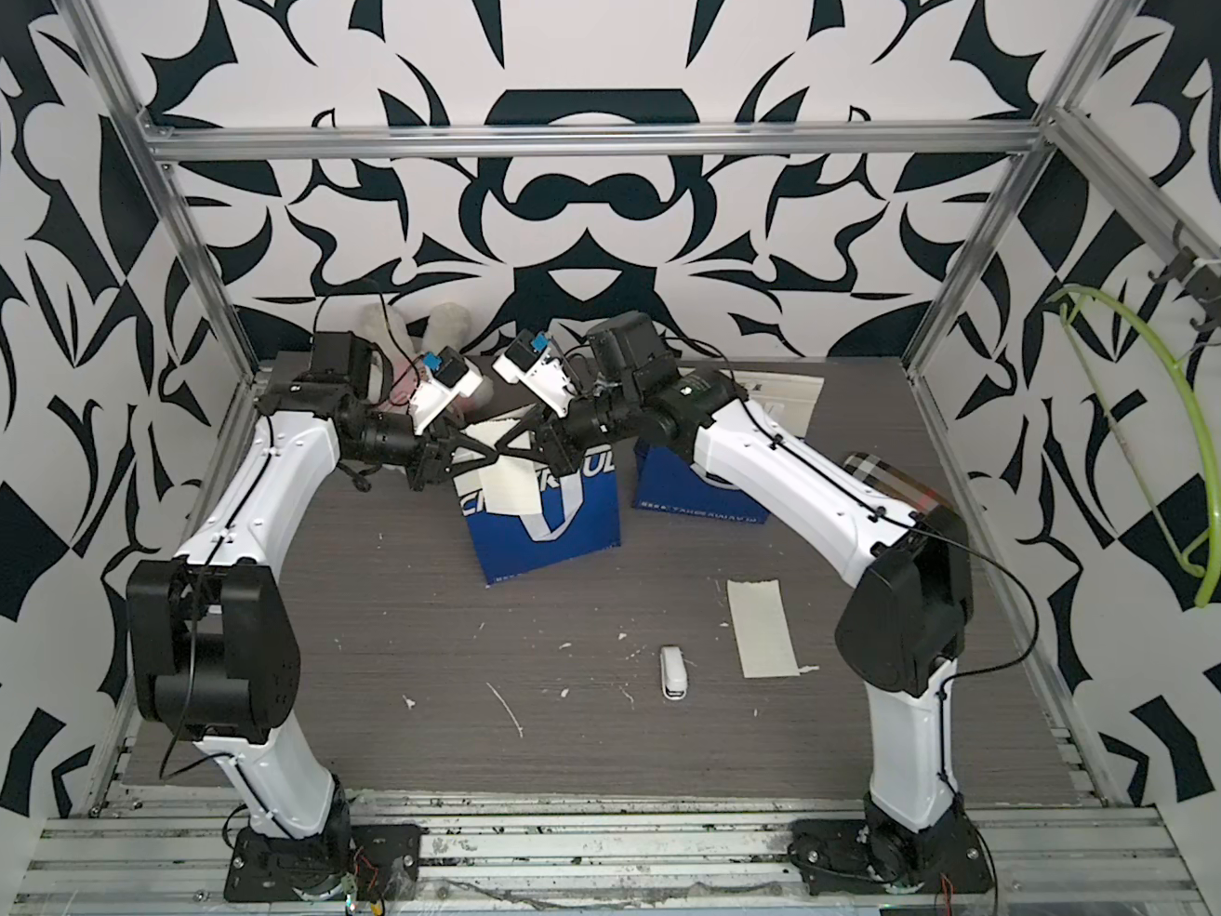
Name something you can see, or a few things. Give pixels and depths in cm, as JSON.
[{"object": "small white stapler", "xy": [675, 683], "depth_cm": 84.7}]
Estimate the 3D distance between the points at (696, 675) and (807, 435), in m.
0.33
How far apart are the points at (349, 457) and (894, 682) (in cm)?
53.4
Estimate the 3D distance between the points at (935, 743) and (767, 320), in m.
0.77
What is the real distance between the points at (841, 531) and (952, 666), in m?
0.16
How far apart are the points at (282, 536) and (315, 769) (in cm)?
25.3
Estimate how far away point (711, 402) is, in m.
0.63
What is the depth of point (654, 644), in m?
0.91
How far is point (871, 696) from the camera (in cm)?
60.5
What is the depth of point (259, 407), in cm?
62.2
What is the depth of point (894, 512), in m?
0.53
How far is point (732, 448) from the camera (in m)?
0.59
